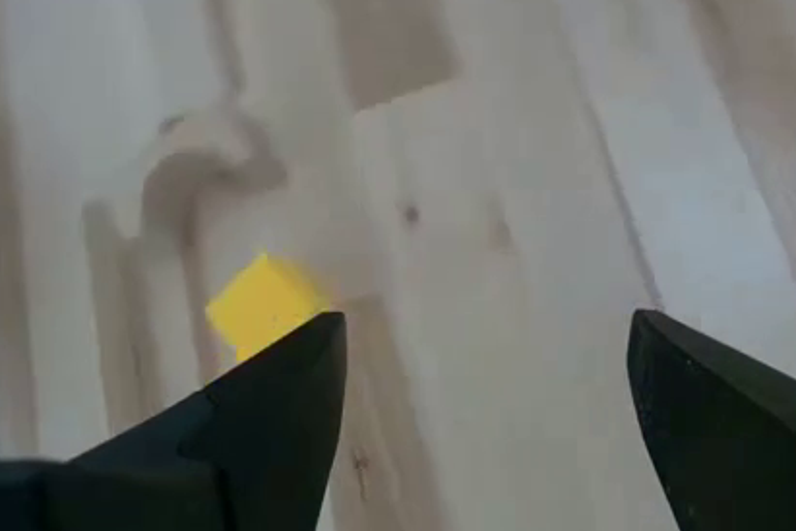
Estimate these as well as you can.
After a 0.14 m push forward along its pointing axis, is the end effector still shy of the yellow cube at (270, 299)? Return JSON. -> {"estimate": false}
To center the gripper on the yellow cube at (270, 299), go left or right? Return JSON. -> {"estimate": "left"}
